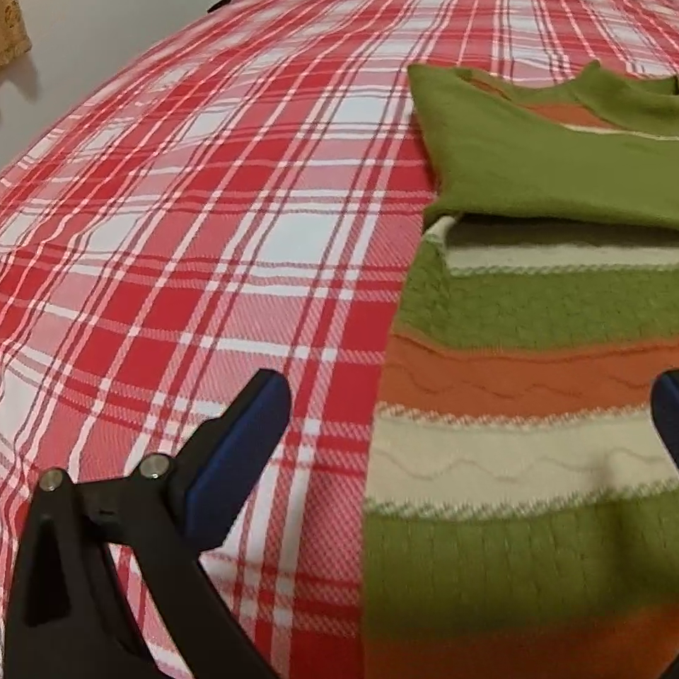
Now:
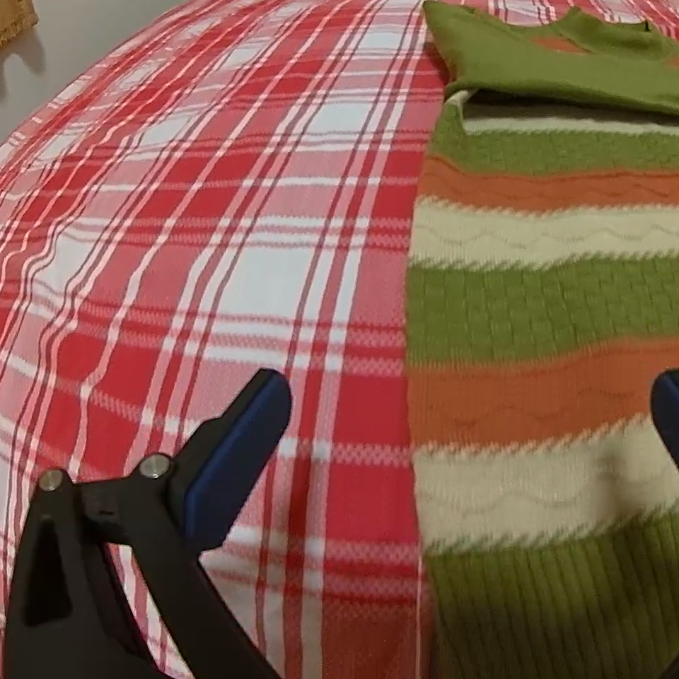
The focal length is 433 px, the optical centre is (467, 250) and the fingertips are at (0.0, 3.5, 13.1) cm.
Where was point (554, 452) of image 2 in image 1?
out of view
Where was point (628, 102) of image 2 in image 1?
[661, 222]
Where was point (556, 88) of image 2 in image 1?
[569, 208]
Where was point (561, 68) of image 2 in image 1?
[575, 170]
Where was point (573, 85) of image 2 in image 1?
[591, 204]
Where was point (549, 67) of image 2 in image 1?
[560, 171]
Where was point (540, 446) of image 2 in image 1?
out of view
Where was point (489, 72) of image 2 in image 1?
[481, 186]
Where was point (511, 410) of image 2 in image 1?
out of view
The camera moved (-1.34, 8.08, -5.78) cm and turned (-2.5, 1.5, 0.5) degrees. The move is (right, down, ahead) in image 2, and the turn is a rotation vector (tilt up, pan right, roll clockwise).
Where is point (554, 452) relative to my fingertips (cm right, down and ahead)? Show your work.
Same point in image 1: out of view, so can't triangulate
Depth by eye ≈ 13.6 cm
Right of the camera ≈ 3.0 cm
Down from the camera ≈ 7.0 cm
Offset = (right, down, depth) - fingertips = (3.0, 7.0, 13.6) - (0.0, 3.5, 13.1) = (3.0, 3.5, 0.5) cm
Between the fingers? no
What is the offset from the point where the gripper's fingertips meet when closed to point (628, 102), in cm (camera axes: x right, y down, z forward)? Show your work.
Same point in image 1: (661, 222)
Lens distortion: too large to triangulate
Depth by eye ≈ 28.4 cm
Right of the camera ≈ 11.6 cm
Down from the camera ≈ -10.6 cm
Offset = (right, down, depth) - fingertips = (11.6, -10.6, 28.4) - (0.0, 3.5, 13.1) = (11.6, -14.1, 15.3) cm
Between the fingers? no
